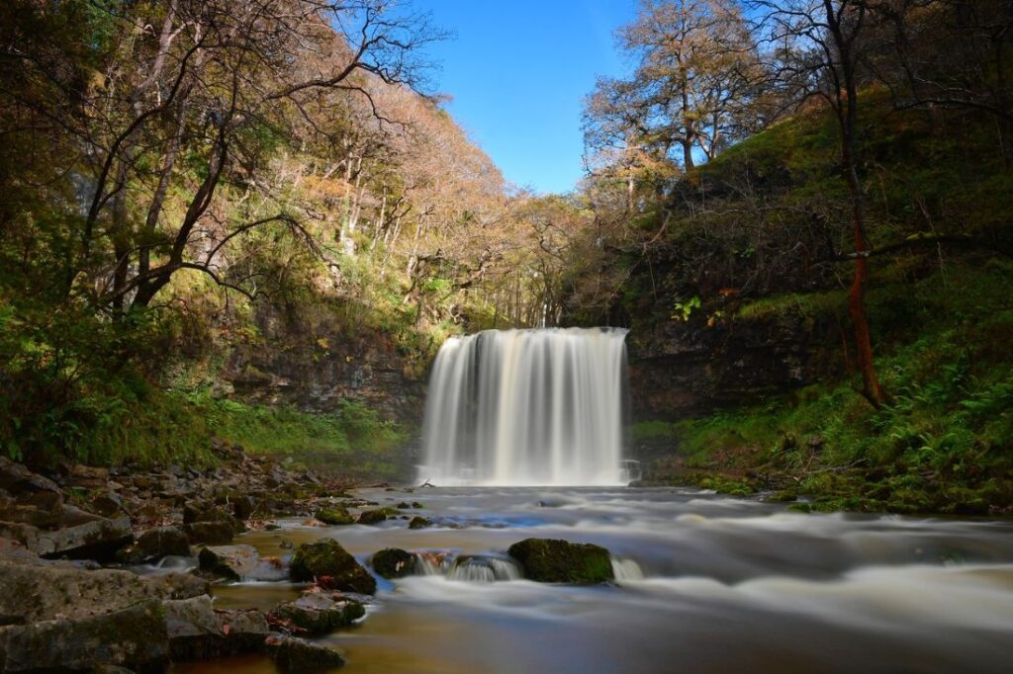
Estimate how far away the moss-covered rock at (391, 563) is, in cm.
488.3
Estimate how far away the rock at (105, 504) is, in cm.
568.8
